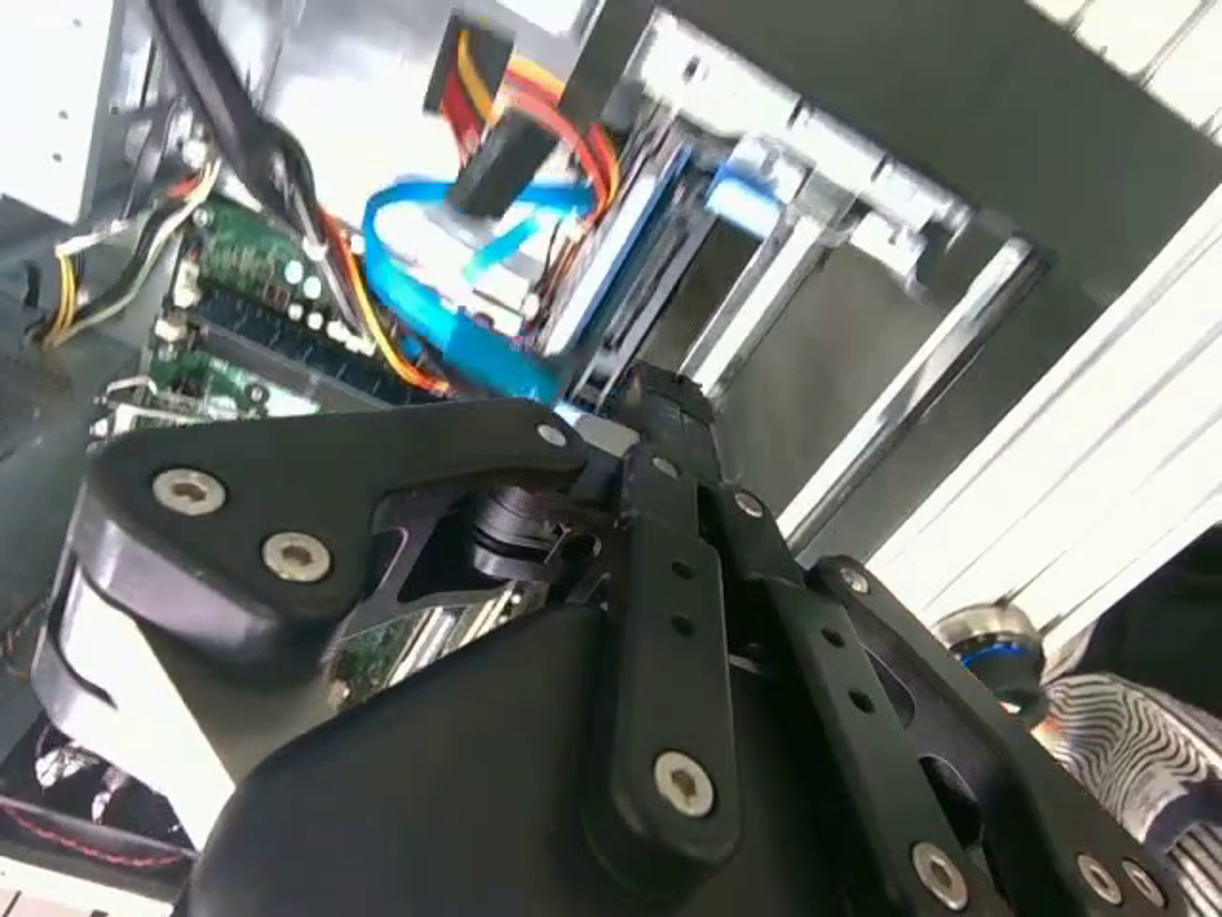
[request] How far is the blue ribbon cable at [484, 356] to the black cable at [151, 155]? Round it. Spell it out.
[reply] seventeen centimetres
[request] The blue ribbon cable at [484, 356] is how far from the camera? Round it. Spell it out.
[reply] fifteen centimetres
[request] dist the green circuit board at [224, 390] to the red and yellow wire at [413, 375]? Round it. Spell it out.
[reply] twelve centimetres
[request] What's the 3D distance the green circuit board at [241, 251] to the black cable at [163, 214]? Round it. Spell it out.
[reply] three centimetres
